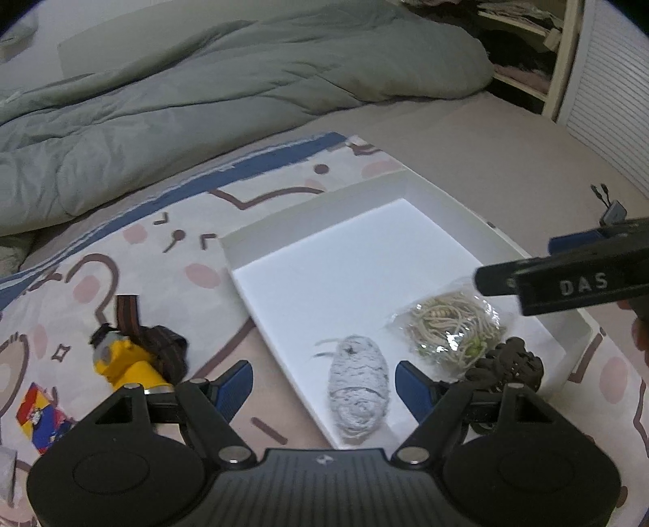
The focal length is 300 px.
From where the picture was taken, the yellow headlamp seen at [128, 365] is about 22.0 cm away.
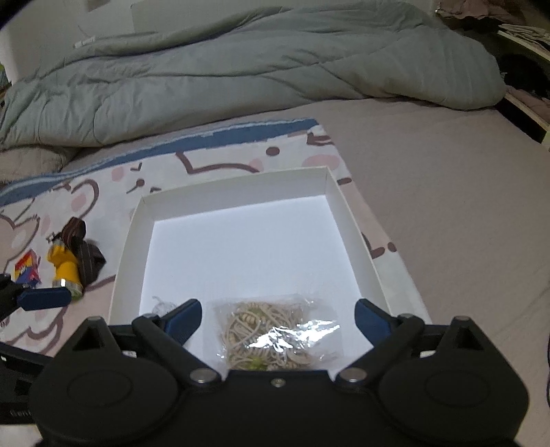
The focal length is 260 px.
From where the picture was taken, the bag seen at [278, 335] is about 21.6 cm away.
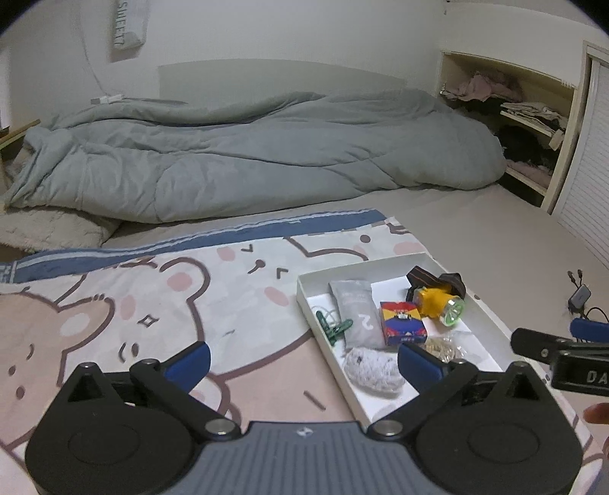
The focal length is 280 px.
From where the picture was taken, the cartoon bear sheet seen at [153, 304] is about 42.3 cm away.
